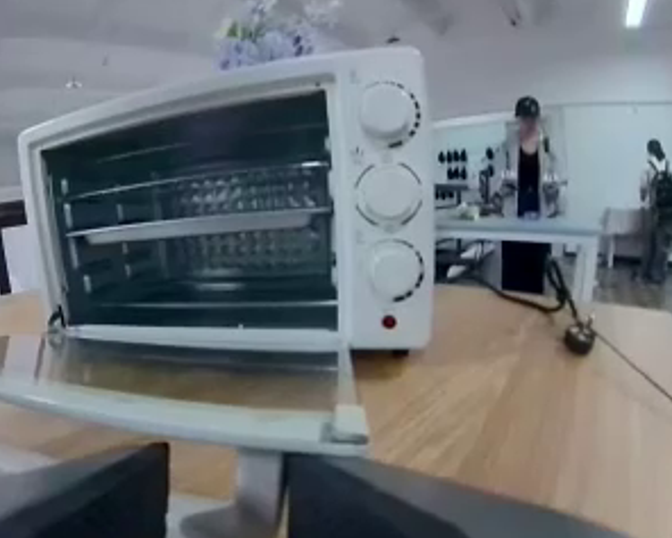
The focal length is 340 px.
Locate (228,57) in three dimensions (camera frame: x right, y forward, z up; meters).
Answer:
(-0.088, 0.273, 0.195)

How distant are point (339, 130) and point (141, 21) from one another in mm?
5255

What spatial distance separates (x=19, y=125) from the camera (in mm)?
4181

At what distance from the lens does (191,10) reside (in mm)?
3668

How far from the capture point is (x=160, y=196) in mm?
500

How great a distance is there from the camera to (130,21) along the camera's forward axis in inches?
135.43

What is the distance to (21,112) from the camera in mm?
3943

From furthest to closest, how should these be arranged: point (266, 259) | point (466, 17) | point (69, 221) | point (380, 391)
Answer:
point (466, 17) > point (266, 259) > point (69, 221) > point (380, 391)

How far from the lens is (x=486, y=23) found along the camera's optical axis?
4.949 meters

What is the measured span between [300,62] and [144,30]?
5.420 m

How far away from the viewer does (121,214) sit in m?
0.428

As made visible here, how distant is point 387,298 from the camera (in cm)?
29.1

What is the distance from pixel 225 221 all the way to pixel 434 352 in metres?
0.246

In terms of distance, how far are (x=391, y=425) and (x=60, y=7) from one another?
511.3 cm

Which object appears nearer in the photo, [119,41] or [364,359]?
[364,359]

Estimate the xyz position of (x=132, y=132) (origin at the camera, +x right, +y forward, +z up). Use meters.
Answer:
(-0.199, 0.291, 0.144)

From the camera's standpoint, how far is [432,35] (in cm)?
527.7

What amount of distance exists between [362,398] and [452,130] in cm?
744.0

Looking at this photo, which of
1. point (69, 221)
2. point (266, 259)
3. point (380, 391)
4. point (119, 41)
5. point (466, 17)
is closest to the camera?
point (380, 391)

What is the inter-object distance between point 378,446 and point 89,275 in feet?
1.251

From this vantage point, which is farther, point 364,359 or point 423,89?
point 364,359

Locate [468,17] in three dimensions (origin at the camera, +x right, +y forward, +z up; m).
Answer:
(2.297, 4.818, 3.885)
